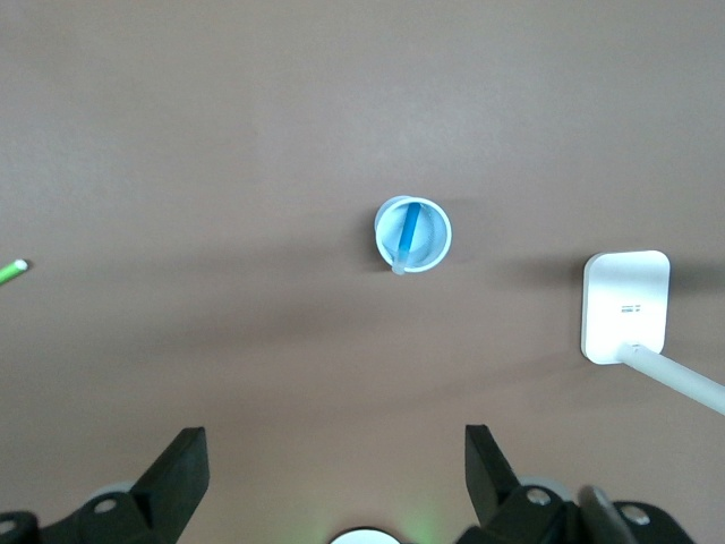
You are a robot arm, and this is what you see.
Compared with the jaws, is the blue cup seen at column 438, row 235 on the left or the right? right
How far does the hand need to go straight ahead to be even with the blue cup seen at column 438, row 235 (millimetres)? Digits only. 408
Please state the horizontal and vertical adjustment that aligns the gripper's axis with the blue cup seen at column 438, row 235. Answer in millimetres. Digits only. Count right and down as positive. (109, -62)
